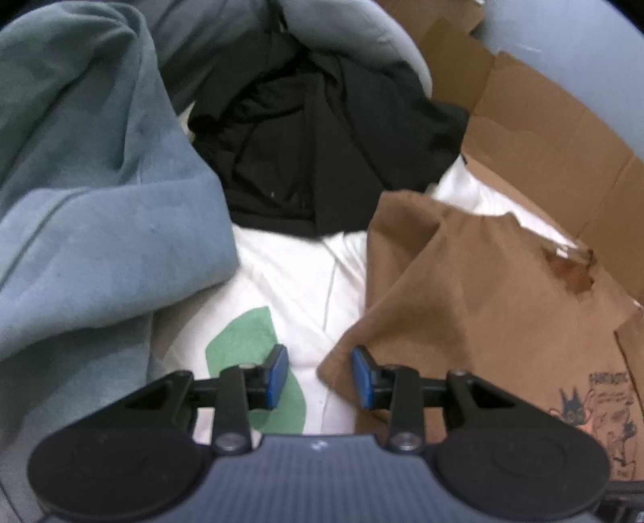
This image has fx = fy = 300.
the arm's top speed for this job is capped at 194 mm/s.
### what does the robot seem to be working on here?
it looks like it's sorting or picking up clothes from a cardboard box.

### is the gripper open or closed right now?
it's open, with a clear gap between the two fingers.

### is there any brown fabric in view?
yes, there's a brown garment with a printed design on the right.

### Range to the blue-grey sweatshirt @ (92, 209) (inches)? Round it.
The range from the camera to the blue-grey sweatshirt @ (92, 209) is 4 inches.

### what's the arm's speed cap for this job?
the speed cap is 194 mm/s.

